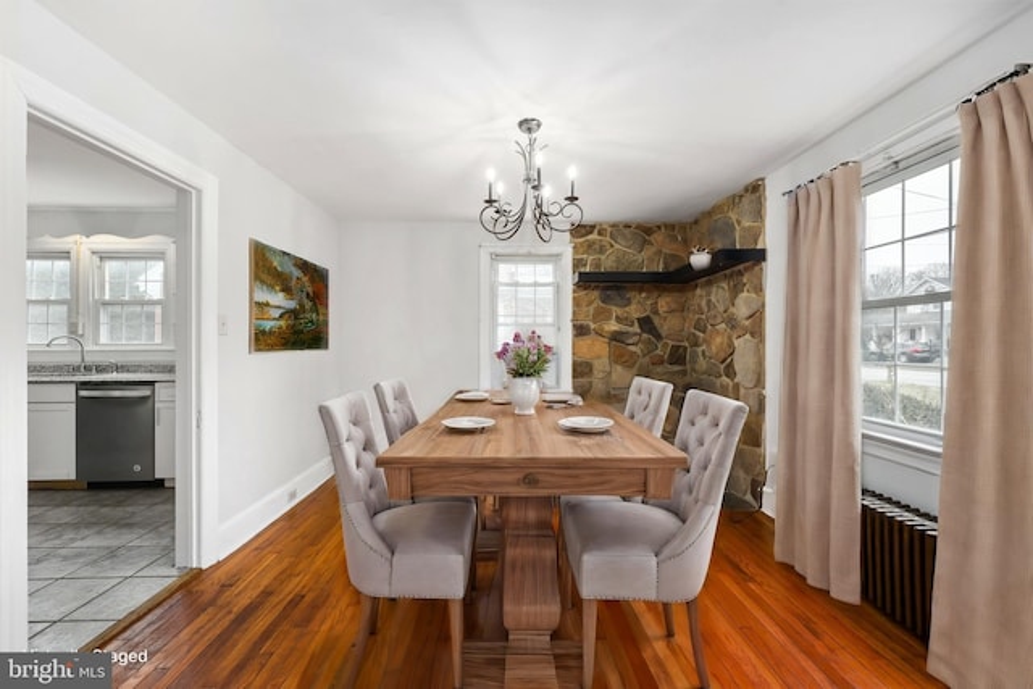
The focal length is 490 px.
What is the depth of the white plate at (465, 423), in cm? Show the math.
Edge pixels: (441, 423), (495, 423)
True size ≈ 22.1 cm
Size in the image = 495 - 441 = 54 px
Distance = focal length · true size / size in the image = 490 · 22.1 / 54 = 200.5 cm
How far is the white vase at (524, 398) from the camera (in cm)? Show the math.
Edge pixels: (525, 377), (525, 415)
True size ≈ 18.9 cm
Size in the image = 415 - 377 = 38 px
Distance = focal length · true size / size in the image = 490 · 18.9 / 38 = 243.7 cm
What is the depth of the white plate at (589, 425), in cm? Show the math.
Edge pixels: (557, 423), (614, 423)
True size ≈ 23.2 cm
Size in the image = 614 - 557 = 57 px
Distance = focal length · true size / size in the image = 490 · 23.2 / 57 = 199.4 cm
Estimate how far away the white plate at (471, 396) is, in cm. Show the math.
Edge pixels: (453, 396), (489, 396)
True size ≈ 22.1 cm
Size in the image = 489 - 453 = 36 px
Distance = focal length · true size / size in the image = 490 · 22.1 / 36 = 300.8 cm
